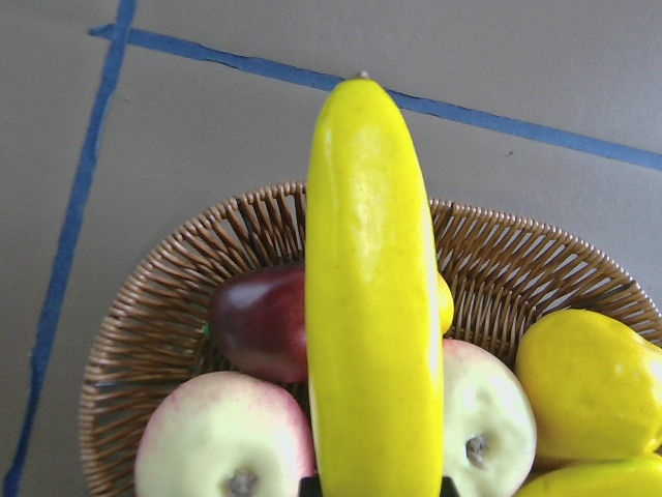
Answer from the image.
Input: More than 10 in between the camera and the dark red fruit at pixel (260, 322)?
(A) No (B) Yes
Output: A
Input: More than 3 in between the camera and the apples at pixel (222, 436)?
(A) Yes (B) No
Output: A
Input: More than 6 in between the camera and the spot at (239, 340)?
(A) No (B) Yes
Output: B
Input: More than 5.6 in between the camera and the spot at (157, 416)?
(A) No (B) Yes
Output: B
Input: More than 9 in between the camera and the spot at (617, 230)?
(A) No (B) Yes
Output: B
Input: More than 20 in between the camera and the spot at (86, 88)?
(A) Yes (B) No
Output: B
